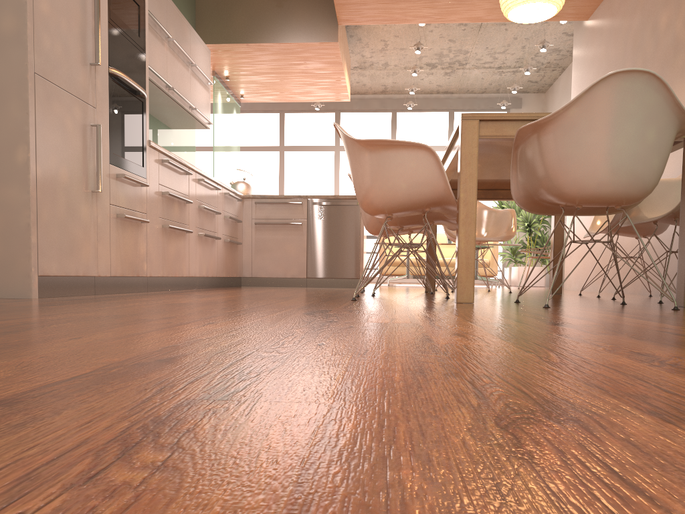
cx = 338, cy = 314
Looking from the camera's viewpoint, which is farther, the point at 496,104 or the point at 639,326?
the point at 496,104

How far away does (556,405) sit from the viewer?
0.50m

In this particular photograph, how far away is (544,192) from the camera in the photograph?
2461 mm

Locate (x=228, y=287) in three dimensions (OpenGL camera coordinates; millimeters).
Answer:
(-978, 240, -5263)

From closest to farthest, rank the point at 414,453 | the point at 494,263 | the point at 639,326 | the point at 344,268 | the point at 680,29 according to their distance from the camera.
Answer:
the point at 414,453
the point at 639,326
the point at 680,29
the point at 344,268
the point at 494,263

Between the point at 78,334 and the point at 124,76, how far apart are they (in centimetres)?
250

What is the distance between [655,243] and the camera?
448 cm

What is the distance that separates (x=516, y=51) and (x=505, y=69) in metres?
0.74

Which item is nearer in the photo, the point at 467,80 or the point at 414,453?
the point at 414,453

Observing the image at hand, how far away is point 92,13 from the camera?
2802 millimetres

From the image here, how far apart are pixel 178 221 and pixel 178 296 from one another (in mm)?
1244

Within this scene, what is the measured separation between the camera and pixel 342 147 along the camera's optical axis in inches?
423

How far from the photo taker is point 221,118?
7.61 m

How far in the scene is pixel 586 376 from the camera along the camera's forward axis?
2.14 feet

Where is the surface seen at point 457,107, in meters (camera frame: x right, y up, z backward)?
(2.12, 3.68, -10.49)

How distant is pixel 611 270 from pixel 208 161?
7.83 m

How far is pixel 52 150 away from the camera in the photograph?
2.49 metres

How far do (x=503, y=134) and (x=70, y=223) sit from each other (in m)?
1.94

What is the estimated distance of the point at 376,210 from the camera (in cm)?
280

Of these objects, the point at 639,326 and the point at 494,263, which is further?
the point at 494,263

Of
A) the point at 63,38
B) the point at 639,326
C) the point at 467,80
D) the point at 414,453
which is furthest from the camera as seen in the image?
the point at 467,80

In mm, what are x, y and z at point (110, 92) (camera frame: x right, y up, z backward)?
(-1155, 1122, -2990)

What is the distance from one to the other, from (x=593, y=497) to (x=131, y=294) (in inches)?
122
